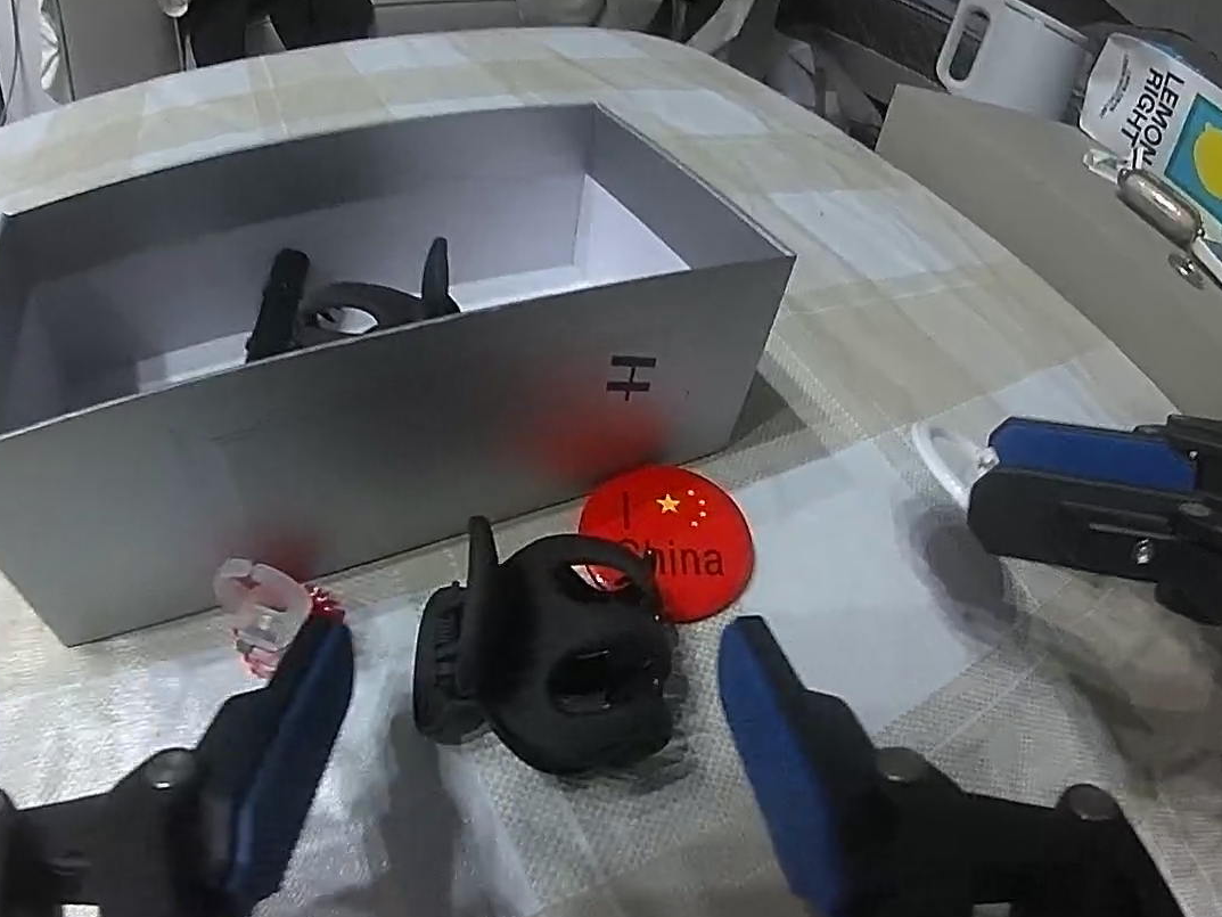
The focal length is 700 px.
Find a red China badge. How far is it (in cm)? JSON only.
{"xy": [678, 538], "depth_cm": 16.2}
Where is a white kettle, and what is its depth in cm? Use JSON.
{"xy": [1008, 48], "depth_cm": 62.2}
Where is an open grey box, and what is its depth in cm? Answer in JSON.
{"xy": [353, 407], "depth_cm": 12.2}
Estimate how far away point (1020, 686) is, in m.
0.145
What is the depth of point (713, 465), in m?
0.189
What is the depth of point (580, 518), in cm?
16.7
